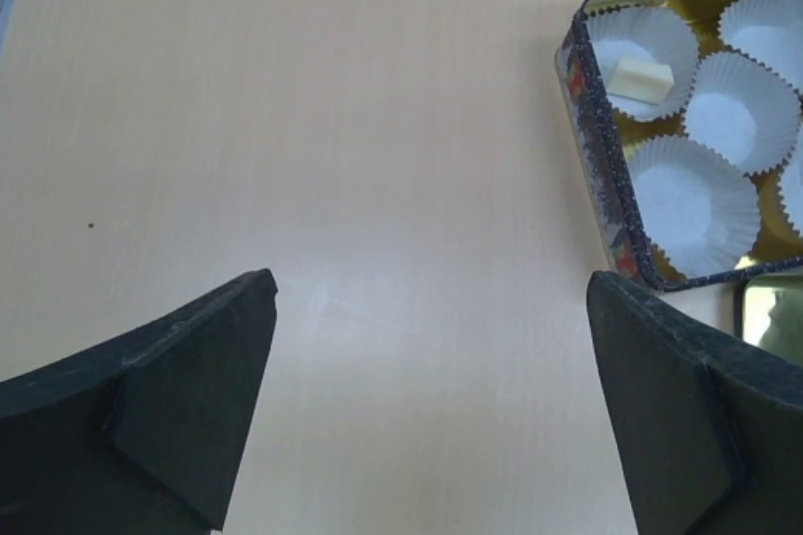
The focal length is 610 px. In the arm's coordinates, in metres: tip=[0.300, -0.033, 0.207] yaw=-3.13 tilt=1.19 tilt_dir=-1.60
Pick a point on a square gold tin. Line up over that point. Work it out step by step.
Square gold tin: pixel (607, 135)
Where the gripper would land: (415, 350)
Gap right in the picture ~ 0.102 m
Gap up in the picture ~ 0.111 m
Picture right, in the arm's axes = (cos(yaw), sin(yaw)) = (cos(-3.13), sin(-3.13)) = (-1.000, -0.012)
Picture up, in the arm's axes = (-sin(yaw), cos(yaw)) = (0.012, -1.000)
Move = gap right * picture right + gap up * picture up = 0.102 * (-1.000, -0.012) + 0.111 * (0.012, -1.000) = (-0.101, -0.112) m
Target = tip + move = (0.300, -0.033) + (-0.101, -0.112) = (0.199, -0.145) m
Length of the move = sqrt((-0.101)**2 + (-0.112)**2) = 0.151 m
Lined up before moving (within 0.02 m)? 0.151 >= 0.02, so no
